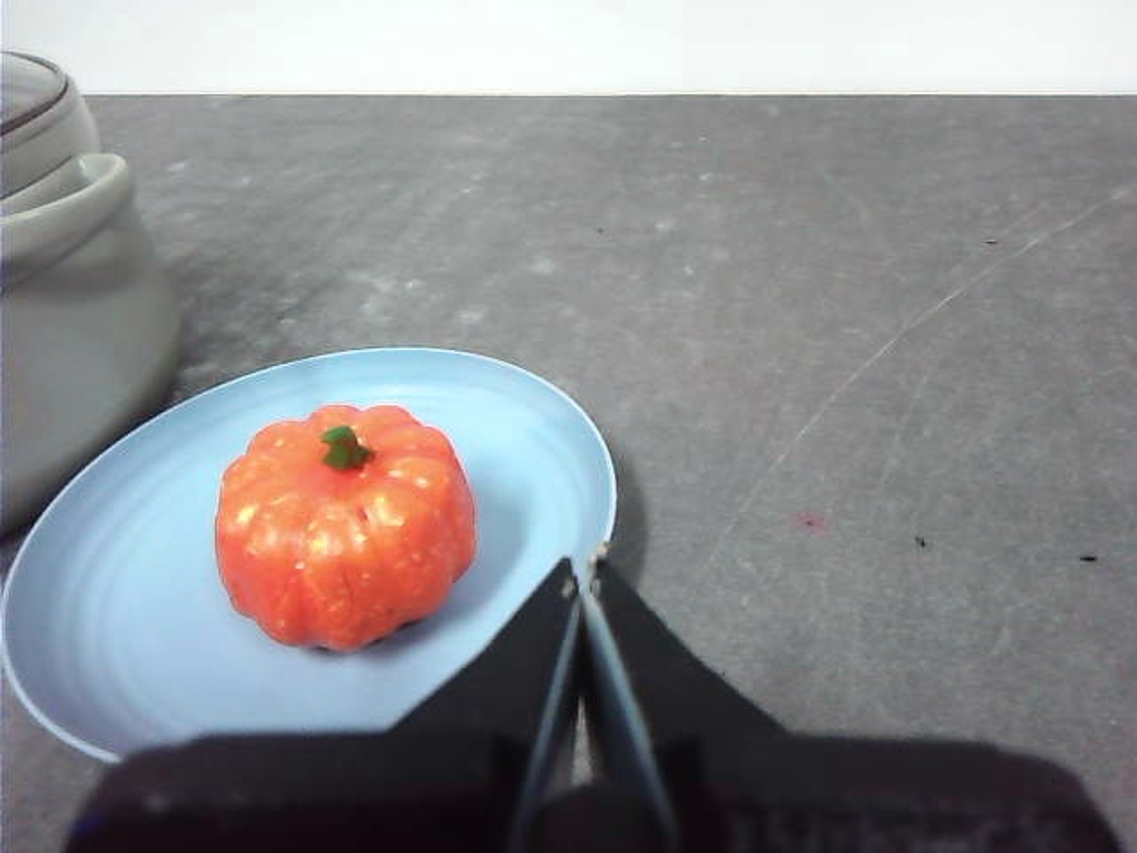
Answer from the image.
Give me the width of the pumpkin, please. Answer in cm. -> 7.6 centimeters, roughly.
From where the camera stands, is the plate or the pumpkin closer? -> Closer: the pumpkin
